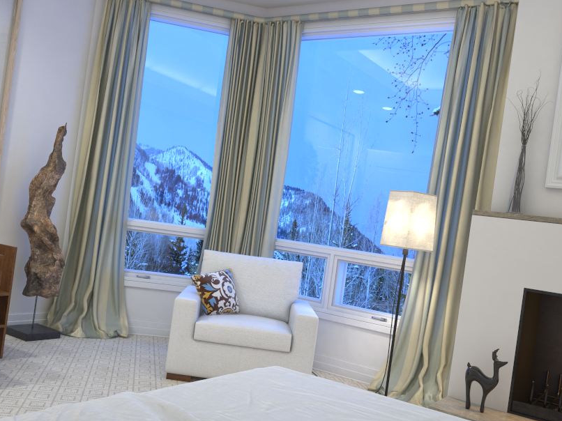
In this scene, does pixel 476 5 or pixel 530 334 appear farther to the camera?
pixel 476 5

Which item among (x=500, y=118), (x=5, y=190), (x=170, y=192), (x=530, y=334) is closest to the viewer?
(x=530, y=334)

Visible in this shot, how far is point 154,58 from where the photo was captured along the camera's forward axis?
449 cm

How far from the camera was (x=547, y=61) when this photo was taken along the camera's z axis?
3165 mm

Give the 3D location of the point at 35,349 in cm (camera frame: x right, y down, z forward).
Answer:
(-144, 82, 357)

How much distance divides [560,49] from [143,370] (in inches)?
109

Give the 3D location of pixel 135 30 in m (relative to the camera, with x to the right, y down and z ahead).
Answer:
(-1.02, -1.27, 4.33)

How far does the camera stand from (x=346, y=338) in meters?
4.03

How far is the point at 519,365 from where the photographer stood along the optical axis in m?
3.10

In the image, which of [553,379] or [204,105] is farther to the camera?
[204,105]

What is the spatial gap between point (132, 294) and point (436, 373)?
7.07ft

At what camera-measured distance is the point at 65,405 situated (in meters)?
1.16

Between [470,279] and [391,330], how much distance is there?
2.77 ft

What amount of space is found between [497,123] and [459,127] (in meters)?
0.22

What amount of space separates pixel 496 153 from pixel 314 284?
4.75 ft

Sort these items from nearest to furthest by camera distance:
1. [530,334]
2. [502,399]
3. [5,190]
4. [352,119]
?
[502,399] → [530,334] → [5,190] → [352,119]

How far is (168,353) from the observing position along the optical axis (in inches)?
131

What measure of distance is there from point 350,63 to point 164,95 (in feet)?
4.46

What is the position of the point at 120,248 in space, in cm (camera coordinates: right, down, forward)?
(-114, 27, 432)

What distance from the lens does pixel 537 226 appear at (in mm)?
3019

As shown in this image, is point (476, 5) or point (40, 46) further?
point (40, 46)

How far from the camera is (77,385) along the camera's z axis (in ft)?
9.87

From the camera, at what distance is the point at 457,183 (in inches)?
144
